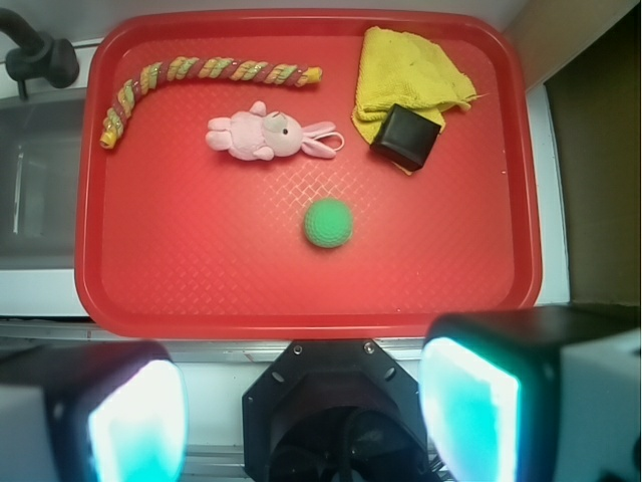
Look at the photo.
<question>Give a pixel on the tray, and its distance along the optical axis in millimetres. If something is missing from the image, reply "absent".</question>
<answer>(121, 291), 285 mm</answer>
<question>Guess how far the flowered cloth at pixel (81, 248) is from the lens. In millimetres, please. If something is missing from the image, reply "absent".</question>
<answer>absent</answer>
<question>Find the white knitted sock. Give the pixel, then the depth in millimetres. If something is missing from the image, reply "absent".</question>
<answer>absent</answer>
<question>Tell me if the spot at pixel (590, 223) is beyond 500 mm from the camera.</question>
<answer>No.</answer>
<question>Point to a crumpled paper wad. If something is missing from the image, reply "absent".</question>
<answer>absent</answer>
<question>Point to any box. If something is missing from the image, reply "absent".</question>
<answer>(406, 137)</answer>
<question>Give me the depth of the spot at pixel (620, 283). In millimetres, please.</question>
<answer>250 mm.</answer>
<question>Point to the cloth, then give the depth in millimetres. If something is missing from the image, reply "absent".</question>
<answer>(411, 75), 282 mm</answer>
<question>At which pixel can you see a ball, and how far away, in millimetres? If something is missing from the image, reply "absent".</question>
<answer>(330, 222), 264 mm</answer>
